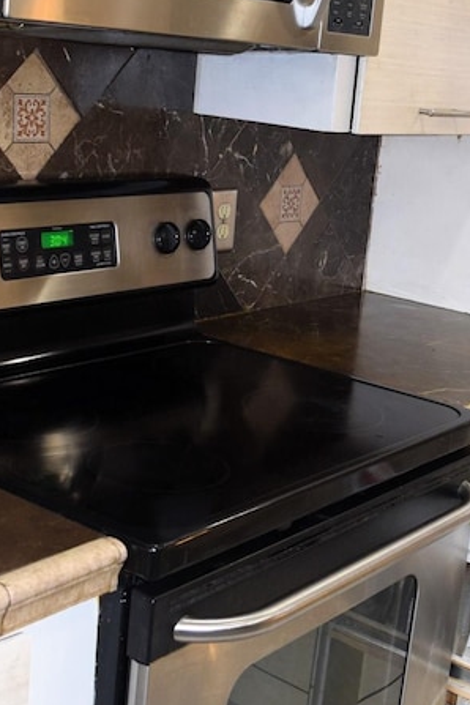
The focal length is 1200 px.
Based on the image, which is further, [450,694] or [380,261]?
[380,261]

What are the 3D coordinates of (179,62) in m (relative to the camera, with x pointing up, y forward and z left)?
(0.50, 2.05, 0.10)

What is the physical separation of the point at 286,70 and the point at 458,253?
76 cm

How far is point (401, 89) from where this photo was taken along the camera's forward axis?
2086 millimetres

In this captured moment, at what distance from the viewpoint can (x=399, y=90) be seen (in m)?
2.08

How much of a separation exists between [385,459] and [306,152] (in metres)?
1.01

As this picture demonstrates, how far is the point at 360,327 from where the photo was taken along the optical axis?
2.35 meters

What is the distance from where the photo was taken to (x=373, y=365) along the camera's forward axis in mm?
2075

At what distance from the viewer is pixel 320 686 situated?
1.62 metres

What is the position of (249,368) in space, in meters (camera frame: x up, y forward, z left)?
(-0.02, 1.94, -0.02)

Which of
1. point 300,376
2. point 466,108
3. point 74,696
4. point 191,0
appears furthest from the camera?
point 466,108

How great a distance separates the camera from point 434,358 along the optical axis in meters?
2.17

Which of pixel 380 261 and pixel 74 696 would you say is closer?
pixel 74 696

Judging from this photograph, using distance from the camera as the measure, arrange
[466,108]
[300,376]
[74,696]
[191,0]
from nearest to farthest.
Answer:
1. [74,696]
2. [191,0]
3. [300,376]
4. [466,108]

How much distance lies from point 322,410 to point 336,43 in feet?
1.81

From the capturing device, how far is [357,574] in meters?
1.53

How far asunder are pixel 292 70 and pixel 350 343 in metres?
0.52

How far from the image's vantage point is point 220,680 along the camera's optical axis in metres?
1.36

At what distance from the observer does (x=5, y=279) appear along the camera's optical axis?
1693 millimetres

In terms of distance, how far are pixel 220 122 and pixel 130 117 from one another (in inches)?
9.4

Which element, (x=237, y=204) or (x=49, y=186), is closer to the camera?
(x=49, y=186)

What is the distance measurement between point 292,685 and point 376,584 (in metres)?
0.18

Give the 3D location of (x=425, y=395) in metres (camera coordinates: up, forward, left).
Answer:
(-0.07, 1.92, -0.30)
